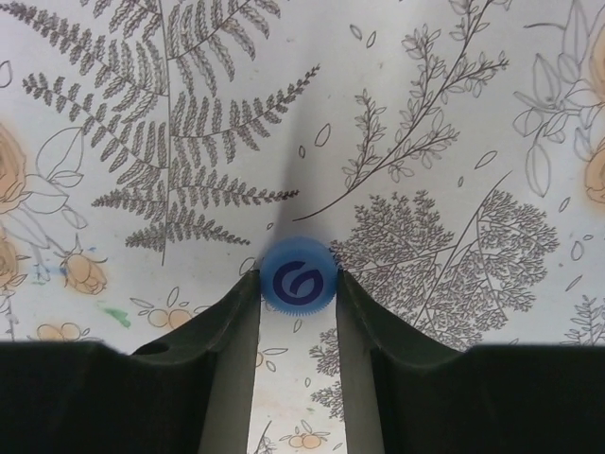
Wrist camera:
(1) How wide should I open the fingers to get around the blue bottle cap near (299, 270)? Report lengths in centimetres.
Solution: Somewhere near 2.9 centimetres.
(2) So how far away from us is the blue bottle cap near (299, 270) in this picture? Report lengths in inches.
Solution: It's roughly 5.5 inches from the lens.
